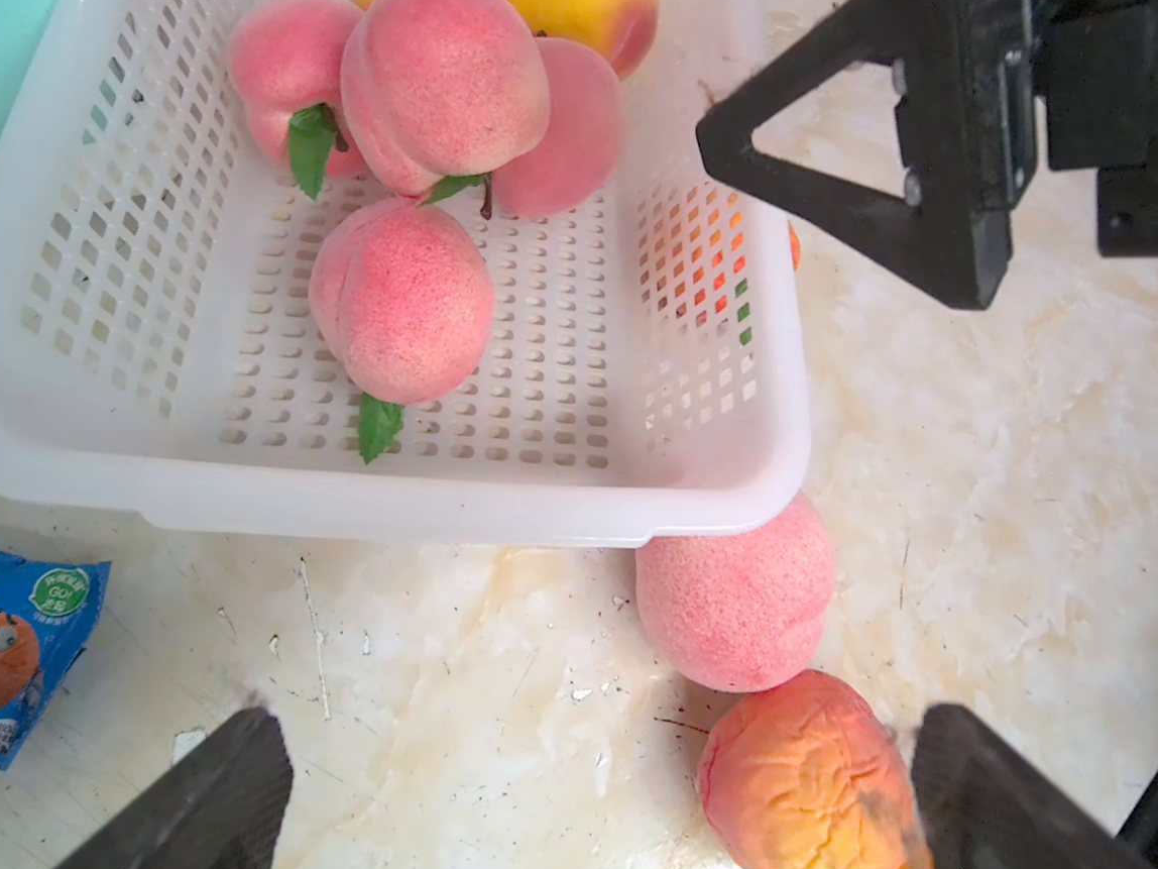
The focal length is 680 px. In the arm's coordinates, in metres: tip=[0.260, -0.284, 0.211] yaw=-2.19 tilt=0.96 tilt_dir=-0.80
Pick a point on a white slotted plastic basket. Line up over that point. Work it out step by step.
White slotted plastic basket: pixel (124, 374)
Going straight down, the gripper lands at: (467, 740)
Error right in the image ≈ -0.133 m
Error up in the image ≈ 0.109 m
Image right, in the arm's axes = (cos(yaw), sin(yaw)) = (cos(-2.19), sin(-2.19)) = (-0.580, -0.814)
Image up, in the arm's axes = (-sin(yaw), cos(yaw)) = (0.814, -0.580)
Move = error right × image right + error up × image up = -0.133 × (-0.580, -0.814) + 0.109 × (0.814, -0.580) = (0.166, 0.045) m
Goal = tip + move = (0.260, -0.284) + (0.166, 0.045) = (0.426, -0.239) m
Distance to move = √(0.166² + 0.045²) = 0.172 m
Lined up before moving (within 0.02 m)? 0.172 ≥ 0.02, so no
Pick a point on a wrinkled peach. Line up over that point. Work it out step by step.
Wrinkled peach: pixel (803, 770)
Going straight down, the gripper lands at: (467, 740)
Error right in the image ≈ 0.111 m
Error up in the image ≈ -0.009 m
Image right, in the arm's axes = (cos(yaw), sin(yaw)) = (cos(-2.19), sin(-2.19)) = (-0.580, -0.814)
Image up, in the arm's axes = (-sin(yaw), cos(yaw)) = (0.814, -0.580)
Move = error right × image right + error up × image up = 0.111 × (-0.580, -0.814) + (-0.009) × (0.814, -0.580) = (-0.072, -0.085) m
Goal = tip + move = (0.260, -0.284) + (-0.072, -0.085) = (0.188, -0.369) m
Distance to move = √((-0.072)² + (-0.085)²) = 0.111 m
Lined up before moving (within 0.02 m)? 0.111 ≥ 0.02, so no
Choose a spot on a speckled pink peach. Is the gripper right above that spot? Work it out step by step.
Speckled pink peach: pixel (399, 282)
Going straight down, the gripper lands at: (467, 740)
Error right in the image ≈ -0.042 m
Error up in the image ≈ 0.140 m
Image right, in the arm's axes = (cos(yaw), sin(yaw)) = (cos(-2.19), sin(-2.19)) = (-0.580, -0.814)
Image up, in the arm's axes = (-sin(yaw), cos(yaw)) = (0.814, -0.580)
Move = error right × image right + error up × image up = -0.042 × (-0.580, -0.814) + 0.140 × (0.814, -0.580) = (0.138, -0.047) m
Goal = tip + move = (0.260, -0.284) + (0.138, -0.047) = (0.398, -0.331) m
Distance to move = √(0.138² + (-0.047)²) = 0.146 m
Lined up (within 0.02 m)? 0.146 ≥ 0.02, so no
